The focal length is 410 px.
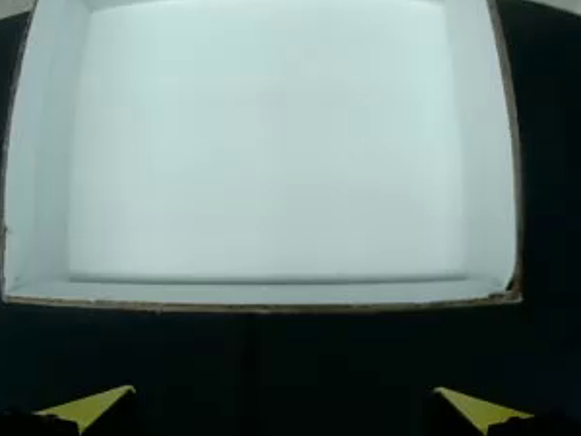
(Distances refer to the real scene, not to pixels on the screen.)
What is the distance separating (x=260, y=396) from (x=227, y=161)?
0.21 meters

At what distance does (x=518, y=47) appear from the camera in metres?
0.36

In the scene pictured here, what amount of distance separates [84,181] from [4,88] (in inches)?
6.72

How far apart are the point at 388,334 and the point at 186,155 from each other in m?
0.24

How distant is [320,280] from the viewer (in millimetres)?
348

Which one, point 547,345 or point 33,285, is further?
point 547,345

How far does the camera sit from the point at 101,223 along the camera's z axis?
1.150ft

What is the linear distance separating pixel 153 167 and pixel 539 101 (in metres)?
0.39

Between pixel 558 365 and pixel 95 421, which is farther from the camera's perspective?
pixel 558 365

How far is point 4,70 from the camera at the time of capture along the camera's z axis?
36.5 cm

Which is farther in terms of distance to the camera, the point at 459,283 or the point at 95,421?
the point at 459,283

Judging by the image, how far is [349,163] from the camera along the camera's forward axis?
35.4cm

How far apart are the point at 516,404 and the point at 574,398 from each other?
8.4cm

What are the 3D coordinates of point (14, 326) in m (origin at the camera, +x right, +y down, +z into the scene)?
(-0.289, 0.109, 0.346)

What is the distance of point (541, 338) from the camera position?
34.4cm

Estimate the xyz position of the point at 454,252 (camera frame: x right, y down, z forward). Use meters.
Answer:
(0.148, 0.030, 0.349)

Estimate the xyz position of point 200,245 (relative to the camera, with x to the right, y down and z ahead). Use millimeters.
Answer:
(-78, 23, 349)

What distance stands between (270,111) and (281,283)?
0.499 feet

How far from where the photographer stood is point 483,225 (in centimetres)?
30.7

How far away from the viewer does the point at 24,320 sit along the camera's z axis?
13.64 inches

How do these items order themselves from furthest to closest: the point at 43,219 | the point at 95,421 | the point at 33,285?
the point at 43,219, the point at 33,285, the point at 95,421

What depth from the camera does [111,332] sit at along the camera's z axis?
13.62 inches

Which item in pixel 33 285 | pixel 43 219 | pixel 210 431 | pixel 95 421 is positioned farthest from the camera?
pixel 210 431
